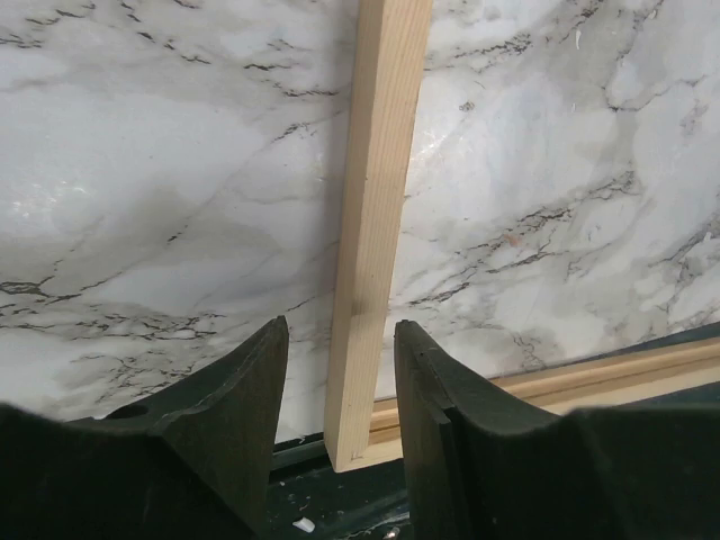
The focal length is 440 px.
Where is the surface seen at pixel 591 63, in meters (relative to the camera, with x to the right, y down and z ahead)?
(0.091, -0.084, 0.173)

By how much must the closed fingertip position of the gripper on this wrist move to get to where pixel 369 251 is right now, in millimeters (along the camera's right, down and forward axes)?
(9, -27, 5)

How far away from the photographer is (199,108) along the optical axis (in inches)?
5.20

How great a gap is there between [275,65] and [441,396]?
109 millimetres

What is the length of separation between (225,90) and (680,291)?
0.287m

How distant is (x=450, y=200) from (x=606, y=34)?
0.087 m

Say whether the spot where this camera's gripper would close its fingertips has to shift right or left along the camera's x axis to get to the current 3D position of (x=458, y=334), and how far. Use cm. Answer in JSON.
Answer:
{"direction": "right", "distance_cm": 5.4}

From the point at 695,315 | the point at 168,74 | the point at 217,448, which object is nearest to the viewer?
the point at 217,448

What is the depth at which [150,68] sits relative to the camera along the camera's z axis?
12.3 centimetres

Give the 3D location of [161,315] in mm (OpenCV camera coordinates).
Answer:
(-73, 15, 159)

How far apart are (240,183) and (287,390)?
9.6 cm

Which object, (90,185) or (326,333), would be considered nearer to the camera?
(90,185)

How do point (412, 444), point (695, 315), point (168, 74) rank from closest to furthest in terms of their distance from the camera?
point (412, 444) < point (168, 74) < point (695, 315)

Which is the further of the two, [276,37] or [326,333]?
[326,333]

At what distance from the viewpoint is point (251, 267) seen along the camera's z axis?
0.162 m

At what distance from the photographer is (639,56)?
0.180 m

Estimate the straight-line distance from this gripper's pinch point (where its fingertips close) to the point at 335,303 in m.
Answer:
0.032

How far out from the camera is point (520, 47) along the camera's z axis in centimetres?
15.9

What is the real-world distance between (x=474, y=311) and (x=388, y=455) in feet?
0.270

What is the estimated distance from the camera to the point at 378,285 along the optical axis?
0.162m

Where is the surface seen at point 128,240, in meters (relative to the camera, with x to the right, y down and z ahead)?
(-0.076, -0.011, 0.142)

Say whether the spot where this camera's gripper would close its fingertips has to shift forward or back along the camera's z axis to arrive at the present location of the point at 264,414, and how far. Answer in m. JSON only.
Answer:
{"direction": "back", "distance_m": 0.049}

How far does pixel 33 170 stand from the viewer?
0.124 m

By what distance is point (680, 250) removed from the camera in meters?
0.253

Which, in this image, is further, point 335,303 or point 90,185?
point 335,303

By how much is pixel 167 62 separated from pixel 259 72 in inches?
1.02

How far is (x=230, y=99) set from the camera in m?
0.134
